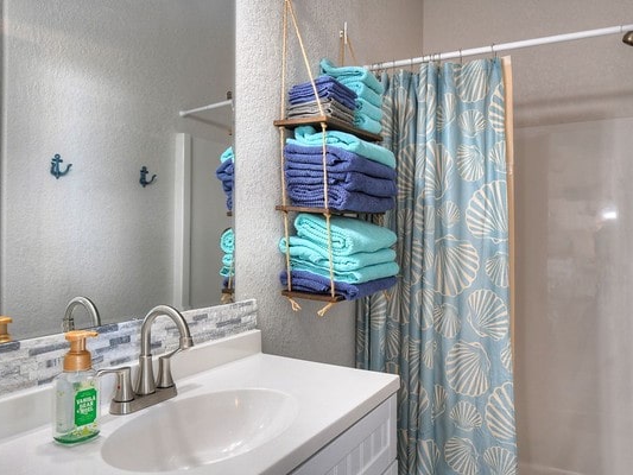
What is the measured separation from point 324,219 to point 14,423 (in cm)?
89

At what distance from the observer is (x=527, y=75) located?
2476 mm

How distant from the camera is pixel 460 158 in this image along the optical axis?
169 cm

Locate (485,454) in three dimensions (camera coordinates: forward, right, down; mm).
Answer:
(1635, 576, 740)

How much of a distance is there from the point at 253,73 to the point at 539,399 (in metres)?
2.12

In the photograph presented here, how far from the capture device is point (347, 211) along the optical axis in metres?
1.40

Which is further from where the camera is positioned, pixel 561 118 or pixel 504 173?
pixel 561 118

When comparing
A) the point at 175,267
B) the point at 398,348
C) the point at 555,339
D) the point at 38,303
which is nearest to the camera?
the point at 38,303

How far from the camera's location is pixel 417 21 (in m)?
2.66

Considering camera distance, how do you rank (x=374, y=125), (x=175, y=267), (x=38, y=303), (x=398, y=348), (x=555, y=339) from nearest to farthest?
(x=38, y=303) → (x=175, y=267) → (x=374, y=125) → (x=398, y=348) → (x=555, y=339)

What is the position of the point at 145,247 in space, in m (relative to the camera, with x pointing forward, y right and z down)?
(1.10, -0.39, 0.02)

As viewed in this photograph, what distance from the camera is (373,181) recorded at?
1.41 meters

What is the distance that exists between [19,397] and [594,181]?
245 centimetres

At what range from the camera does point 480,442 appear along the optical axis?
165 centimetres

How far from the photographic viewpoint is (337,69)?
1.52 meters

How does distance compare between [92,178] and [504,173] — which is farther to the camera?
[504,173]

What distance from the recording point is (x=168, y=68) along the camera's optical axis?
1.16 meters

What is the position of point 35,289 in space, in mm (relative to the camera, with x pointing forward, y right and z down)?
(881, -509, 93)

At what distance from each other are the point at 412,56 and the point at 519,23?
0.57 m

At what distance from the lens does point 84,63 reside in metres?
0.97

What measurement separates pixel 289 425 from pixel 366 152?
2.58ft

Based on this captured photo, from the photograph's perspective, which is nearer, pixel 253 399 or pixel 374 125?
pixel 253 399

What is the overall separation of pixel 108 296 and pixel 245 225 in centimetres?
43
